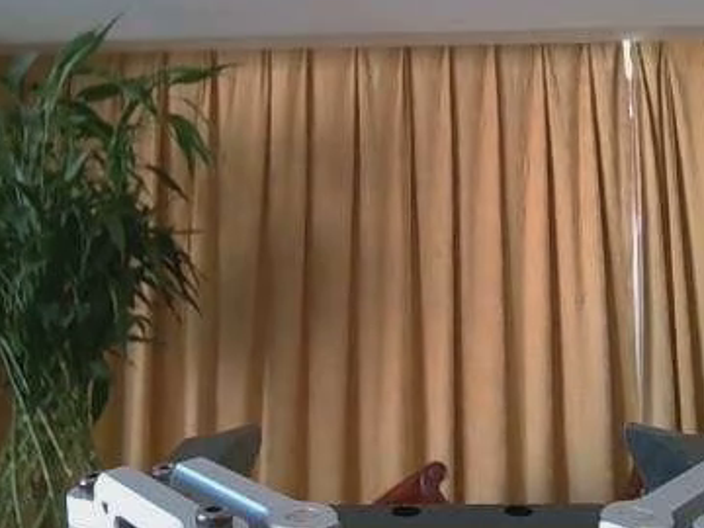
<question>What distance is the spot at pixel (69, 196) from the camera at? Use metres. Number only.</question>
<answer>2.074</answer>
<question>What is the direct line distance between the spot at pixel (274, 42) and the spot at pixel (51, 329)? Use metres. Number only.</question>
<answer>1.344</answer>
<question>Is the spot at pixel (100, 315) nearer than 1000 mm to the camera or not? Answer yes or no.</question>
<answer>No</answer>
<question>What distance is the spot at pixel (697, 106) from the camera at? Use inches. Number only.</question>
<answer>107.6</answer>
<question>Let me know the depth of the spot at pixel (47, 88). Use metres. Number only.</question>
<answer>2.104</answer>
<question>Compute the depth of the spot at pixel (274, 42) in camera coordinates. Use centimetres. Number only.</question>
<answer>282.6</answer>
